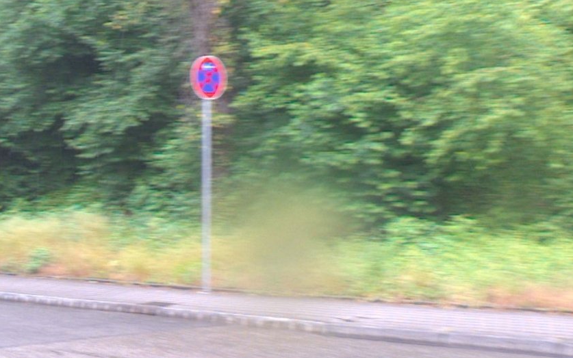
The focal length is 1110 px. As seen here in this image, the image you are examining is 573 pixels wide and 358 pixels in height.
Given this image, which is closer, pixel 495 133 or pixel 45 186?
pixel 495 133

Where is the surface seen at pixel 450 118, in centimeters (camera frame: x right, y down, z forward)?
(240, -84, 1615)

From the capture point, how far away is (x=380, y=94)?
17493 mm

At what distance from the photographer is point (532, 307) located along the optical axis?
42.1ft

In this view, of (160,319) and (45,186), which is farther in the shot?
(45,186)

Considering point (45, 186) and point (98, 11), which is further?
point (45, 186)

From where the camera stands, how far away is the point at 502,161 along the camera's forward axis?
16199 mm

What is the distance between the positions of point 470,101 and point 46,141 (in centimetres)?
1353

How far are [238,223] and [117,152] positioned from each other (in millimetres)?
3845

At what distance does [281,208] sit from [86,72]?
8050 millimetres

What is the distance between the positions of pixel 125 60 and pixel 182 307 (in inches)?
380

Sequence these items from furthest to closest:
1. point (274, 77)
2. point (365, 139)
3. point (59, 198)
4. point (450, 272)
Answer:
point (59, 198), point (274, 77), point (365, 139), point (450, 272)

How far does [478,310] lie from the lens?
1306 cm

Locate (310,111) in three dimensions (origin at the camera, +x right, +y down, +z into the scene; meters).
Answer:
(0.38, -1.03, 17.71)

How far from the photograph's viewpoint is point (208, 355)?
10726 mm

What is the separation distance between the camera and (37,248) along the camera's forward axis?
19158 millimetres

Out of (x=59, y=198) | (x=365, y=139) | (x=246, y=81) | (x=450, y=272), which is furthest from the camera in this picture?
(x=59, y=198)

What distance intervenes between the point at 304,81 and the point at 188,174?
11.0ft

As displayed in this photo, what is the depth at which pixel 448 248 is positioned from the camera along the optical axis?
15069 millimetres

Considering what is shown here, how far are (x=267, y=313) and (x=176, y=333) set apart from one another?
1291mm

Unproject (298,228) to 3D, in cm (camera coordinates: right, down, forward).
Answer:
(20, 80, 1858)

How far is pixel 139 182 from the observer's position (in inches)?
912

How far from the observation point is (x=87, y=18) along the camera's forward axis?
77.0ft
